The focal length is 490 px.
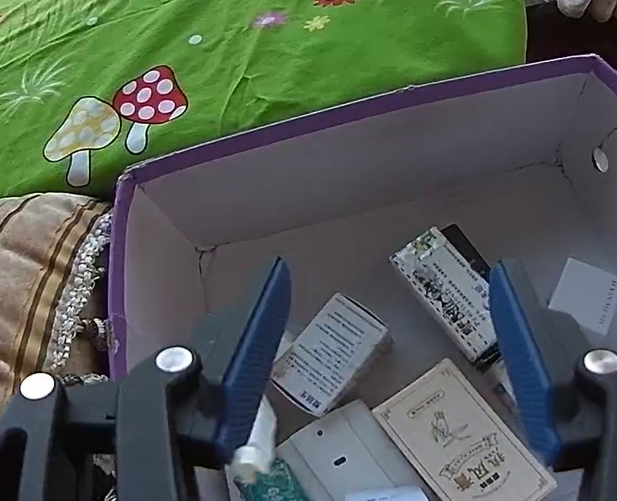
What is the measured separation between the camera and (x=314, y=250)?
13.80 inches

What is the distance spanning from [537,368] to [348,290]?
258mm

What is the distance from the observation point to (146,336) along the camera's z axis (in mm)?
261

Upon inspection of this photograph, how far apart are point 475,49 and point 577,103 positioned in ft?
0.267

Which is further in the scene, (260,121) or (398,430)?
(260,121)

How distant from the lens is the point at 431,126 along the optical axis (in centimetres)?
27.8

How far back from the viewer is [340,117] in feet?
0.855

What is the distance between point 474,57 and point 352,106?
84 mm

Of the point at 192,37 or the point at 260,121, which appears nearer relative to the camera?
the point at 260,121

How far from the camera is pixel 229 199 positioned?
0.309 metres

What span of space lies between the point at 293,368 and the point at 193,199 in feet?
0.390

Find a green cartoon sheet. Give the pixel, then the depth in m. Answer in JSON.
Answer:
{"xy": [194, 2], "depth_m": 0.338}

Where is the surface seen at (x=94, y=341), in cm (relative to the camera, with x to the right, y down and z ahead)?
(-10.7, 5.0, 22.7)

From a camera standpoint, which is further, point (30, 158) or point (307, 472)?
point (30, 158)

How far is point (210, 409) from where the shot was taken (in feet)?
0.268

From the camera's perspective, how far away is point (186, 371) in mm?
84

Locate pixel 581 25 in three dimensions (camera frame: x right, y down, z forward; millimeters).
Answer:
(660, -529, 957)

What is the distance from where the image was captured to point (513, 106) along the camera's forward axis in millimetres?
271
